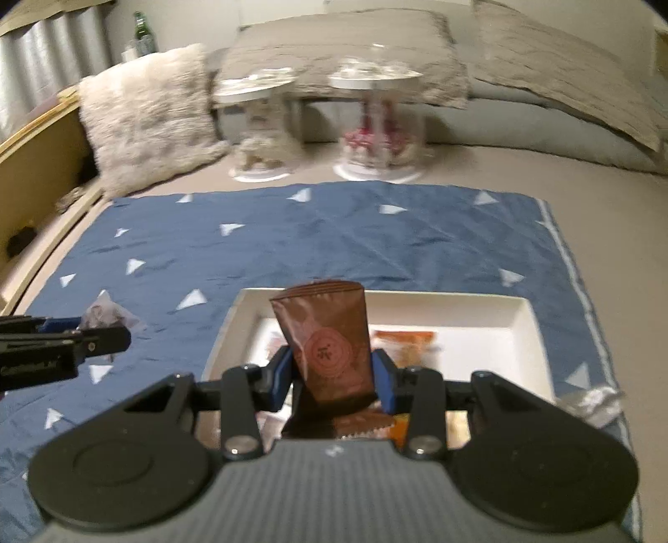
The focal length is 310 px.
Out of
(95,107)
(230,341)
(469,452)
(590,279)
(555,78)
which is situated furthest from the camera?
(555,78)

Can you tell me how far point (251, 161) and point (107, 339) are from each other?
24.30 inches

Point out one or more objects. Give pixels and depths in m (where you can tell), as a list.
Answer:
- crumpled silver wrapper (595,403)
- brown snack packet (327,342): 0.127 m

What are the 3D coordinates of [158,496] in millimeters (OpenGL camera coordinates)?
(-30, -36, -37)

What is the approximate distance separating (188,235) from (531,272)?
0.57 metres

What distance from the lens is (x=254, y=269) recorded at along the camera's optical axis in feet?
1.42

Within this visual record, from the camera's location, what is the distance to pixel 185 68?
1.959 feet

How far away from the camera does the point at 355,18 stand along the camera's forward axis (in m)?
0.72

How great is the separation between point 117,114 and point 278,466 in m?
0.85

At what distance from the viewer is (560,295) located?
347 millimetres

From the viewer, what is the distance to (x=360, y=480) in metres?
0.05

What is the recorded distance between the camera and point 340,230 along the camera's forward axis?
470mm

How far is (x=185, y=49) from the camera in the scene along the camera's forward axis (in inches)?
23.29

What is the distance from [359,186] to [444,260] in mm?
221

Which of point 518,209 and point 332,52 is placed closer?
point 518,209

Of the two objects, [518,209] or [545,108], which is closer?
[518,209]

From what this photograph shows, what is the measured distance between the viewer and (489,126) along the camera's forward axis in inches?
26.78

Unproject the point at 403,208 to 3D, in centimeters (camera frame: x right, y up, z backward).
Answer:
(11.3, 12.5, -49.2)
